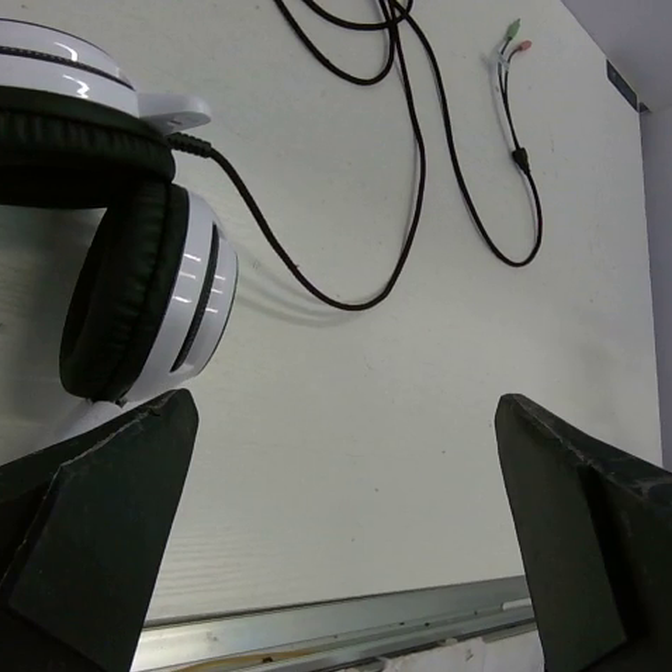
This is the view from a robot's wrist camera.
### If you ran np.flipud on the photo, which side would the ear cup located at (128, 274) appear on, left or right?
left

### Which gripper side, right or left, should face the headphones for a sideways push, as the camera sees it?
left

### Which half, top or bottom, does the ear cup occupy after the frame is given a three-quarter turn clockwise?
bottom

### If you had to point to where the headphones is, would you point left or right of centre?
left

